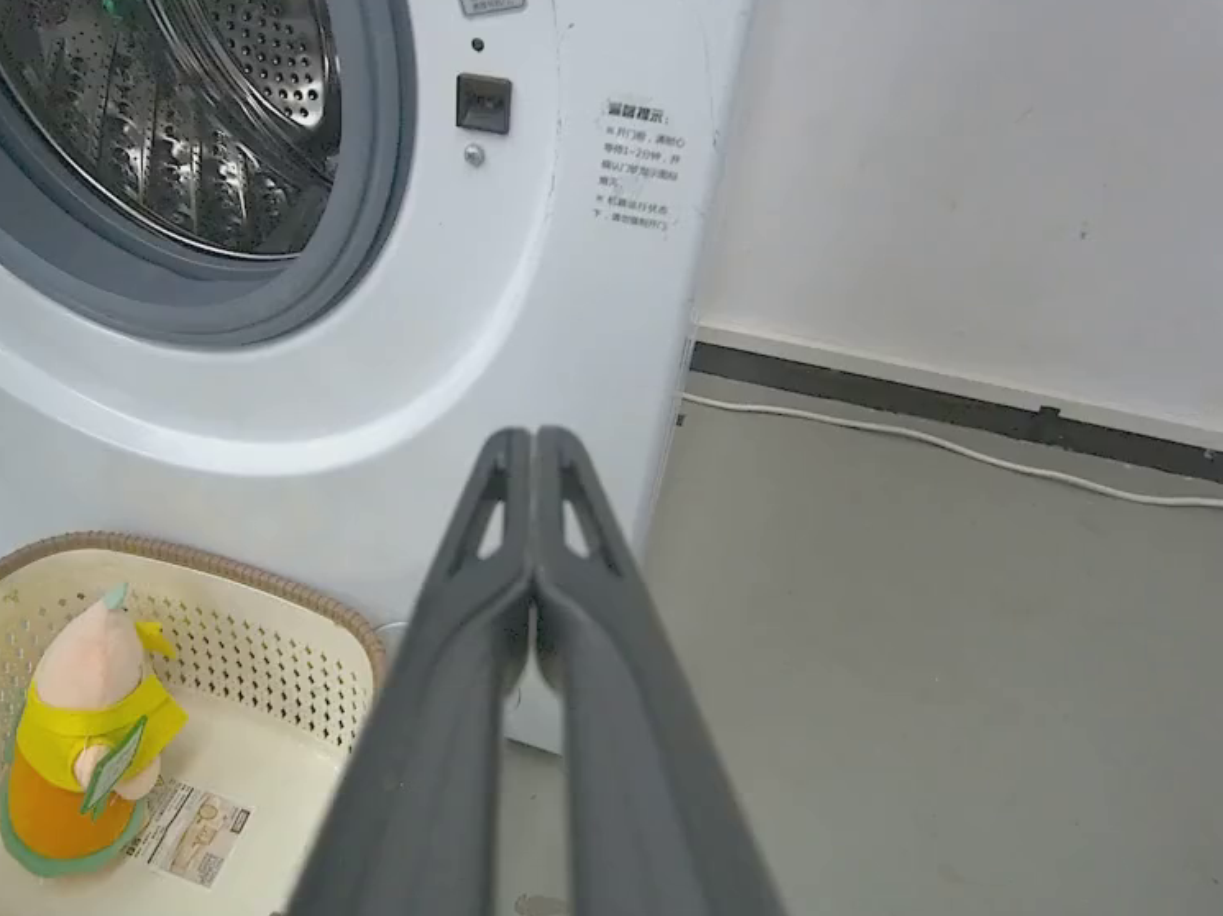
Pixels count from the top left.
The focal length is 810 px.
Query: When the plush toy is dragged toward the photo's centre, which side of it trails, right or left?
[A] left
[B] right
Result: [A]
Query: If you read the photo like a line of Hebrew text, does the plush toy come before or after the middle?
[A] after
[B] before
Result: [A]
